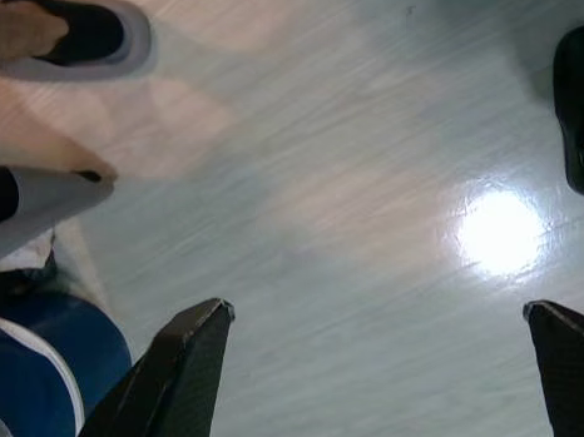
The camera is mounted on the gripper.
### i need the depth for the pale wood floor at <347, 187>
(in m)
0.647 meters

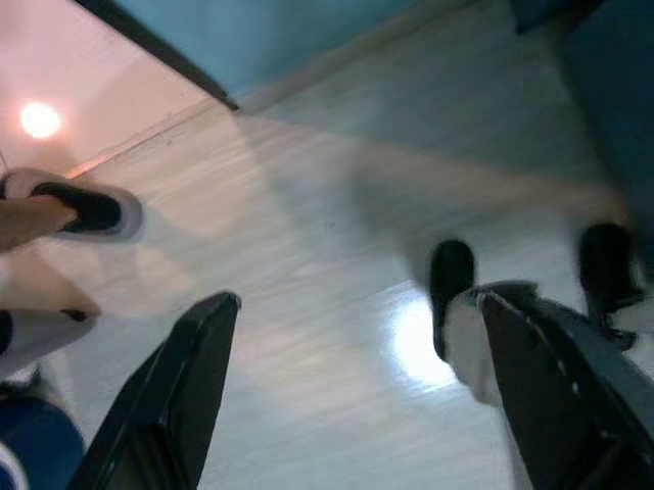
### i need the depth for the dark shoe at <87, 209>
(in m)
0.653 meters

